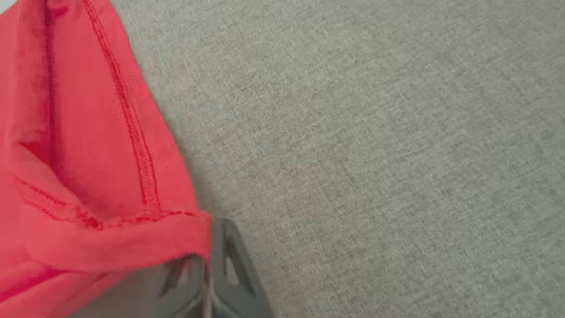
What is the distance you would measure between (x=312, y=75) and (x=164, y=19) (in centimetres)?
10.5

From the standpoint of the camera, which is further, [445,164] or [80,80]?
[80,80]

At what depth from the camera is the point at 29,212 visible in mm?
160

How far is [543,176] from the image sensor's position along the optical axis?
0.160 meters

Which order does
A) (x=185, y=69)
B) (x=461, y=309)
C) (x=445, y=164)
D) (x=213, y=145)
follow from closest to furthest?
(x=461, y=309), (x=445, y=164), (x=213, y=145), (x=185, y=69)

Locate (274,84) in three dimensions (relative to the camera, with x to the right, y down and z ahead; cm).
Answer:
(-0.4, -3.4, 20.4)

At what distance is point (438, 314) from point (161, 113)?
15.0cm

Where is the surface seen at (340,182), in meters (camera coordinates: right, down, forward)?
(0.022, 0.009, 0.171)

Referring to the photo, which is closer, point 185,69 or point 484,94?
point 484,94

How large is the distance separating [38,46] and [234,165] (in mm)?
147

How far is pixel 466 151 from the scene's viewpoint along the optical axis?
6.68 inches

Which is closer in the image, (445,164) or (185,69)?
(445,164)

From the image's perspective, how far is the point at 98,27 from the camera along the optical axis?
0.833 ft

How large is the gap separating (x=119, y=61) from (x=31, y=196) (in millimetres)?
102

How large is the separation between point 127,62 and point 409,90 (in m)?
0.147

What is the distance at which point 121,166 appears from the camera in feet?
0.617

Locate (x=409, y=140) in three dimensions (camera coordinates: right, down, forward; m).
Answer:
(0.049, -0.007, 0.176)

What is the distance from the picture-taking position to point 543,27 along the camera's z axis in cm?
19.6

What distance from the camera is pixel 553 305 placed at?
0.454 feet

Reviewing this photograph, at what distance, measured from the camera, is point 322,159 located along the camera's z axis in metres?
0.178

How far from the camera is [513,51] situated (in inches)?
7.54

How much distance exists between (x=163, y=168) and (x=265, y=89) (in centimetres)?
6.0

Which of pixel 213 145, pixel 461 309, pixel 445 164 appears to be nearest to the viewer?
pixel 461 309
